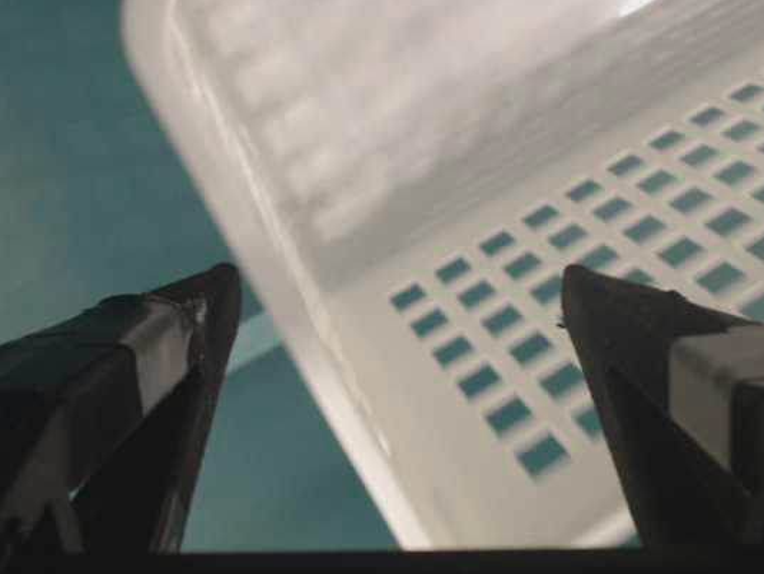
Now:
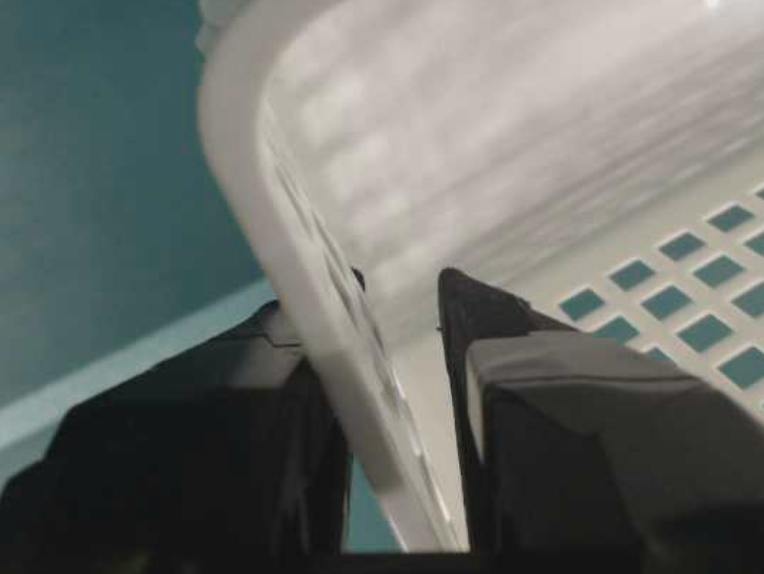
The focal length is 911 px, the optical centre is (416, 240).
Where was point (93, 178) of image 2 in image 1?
[98, 195]
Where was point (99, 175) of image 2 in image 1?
[104, 192]
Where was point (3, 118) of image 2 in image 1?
out of view
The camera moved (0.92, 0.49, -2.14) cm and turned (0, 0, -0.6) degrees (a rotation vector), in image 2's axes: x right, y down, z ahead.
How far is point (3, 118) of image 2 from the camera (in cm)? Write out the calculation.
Match in image 1: out of view, so can't triangulate
Depth by eye ≈ 25.1 cm
